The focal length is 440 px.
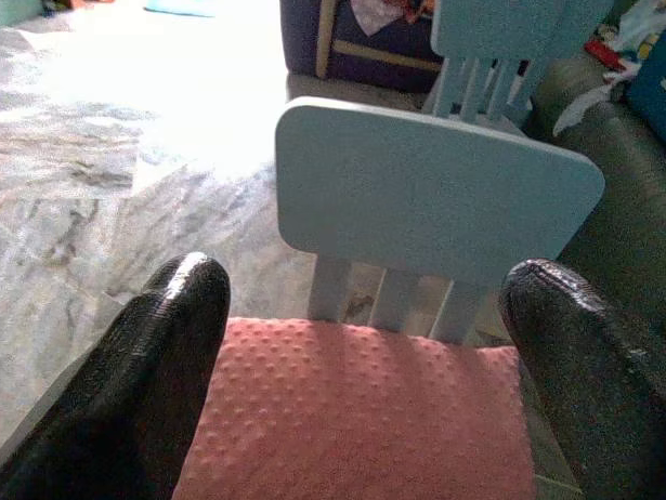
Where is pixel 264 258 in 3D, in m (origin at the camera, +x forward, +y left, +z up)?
(1.139, 0.172, -0.021)

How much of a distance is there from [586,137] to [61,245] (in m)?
1.313

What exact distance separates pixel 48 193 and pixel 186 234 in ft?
1.311

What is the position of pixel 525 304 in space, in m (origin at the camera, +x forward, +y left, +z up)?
(0.095, -0.042, -0.012)

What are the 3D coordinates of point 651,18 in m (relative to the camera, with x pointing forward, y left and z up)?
(1.259, -0.916, 0.666)

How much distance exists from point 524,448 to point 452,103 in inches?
35.54

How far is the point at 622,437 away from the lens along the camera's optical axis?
6.5 cm

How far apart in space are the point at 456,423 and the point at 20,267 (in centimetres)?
101.0

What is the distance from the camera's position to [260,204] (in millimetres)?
1279

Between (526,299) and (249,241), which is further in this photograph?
(249,241)

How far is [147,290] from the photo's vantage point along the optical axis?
85 mm

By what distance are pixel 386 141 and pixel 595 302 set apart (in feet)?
1.354

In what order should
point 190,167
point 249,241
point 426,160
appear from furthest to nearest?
point 190,167 → point 249,241 → point 426,160

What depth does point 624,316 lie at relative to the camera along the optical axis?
0.235ft

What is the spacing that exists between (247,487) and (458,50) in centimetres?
103.0

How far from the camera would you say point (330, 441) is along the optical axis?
19.21 inches

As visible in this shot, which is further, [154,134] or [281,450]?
[154,134]

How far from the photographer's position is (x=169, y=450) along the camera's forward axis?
0.244 ft

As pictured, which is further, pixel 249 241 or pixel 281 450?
pixel 249 241

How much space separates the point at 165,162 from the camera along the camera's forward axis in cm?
135.2

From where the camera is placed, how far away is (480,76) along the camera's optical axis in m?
1.148

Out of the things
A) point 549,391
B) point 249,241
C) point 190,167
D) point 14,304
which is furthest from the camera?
point 190,167

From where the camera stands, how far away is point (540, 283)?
0.091m
